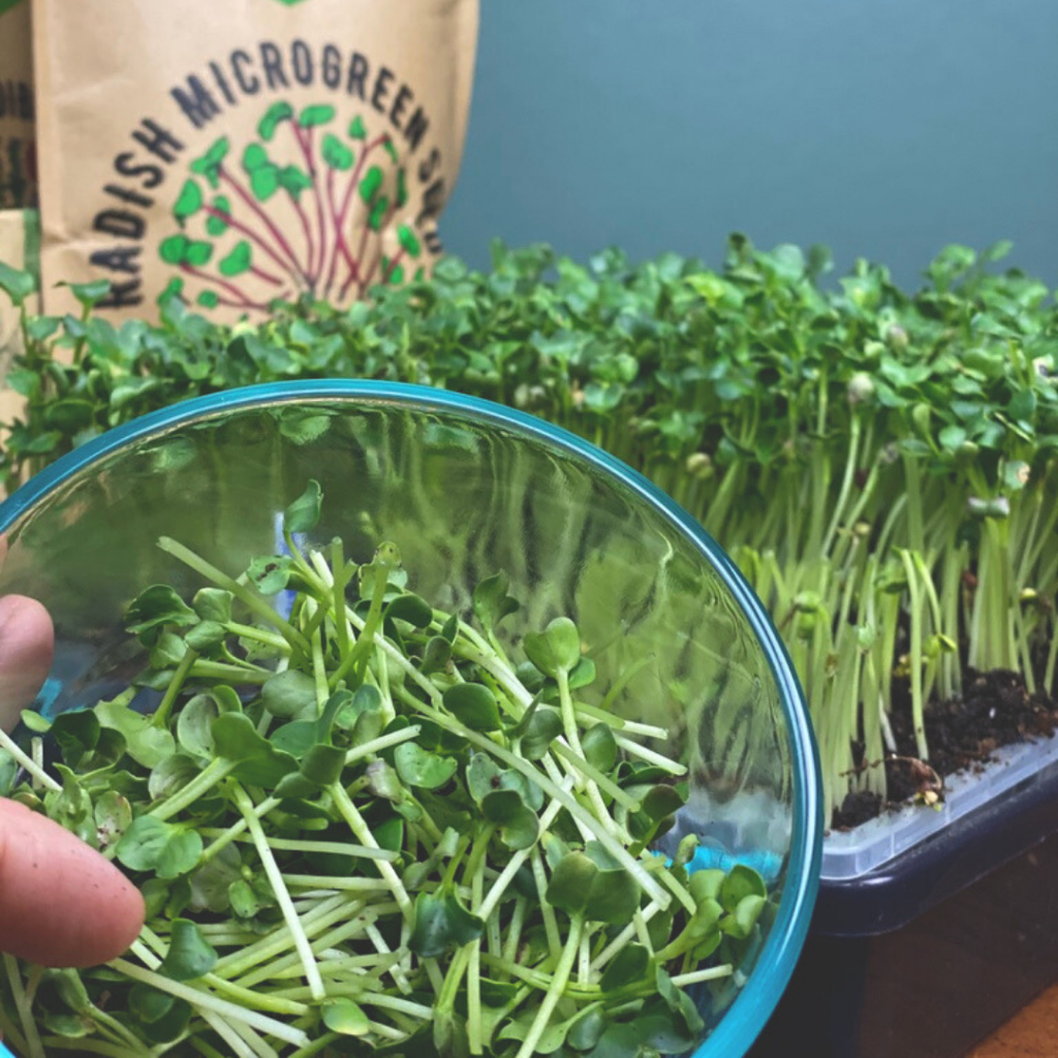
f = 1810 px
Query: Give me the width of the white stem at (280, 894), please. Give it in centimeters.
Result: About 0.2 centimetres.
Query: How long is the white stem at (280, 894), measured along its longest visible side (centimeters)?
Result: About 3.8 centimetres.
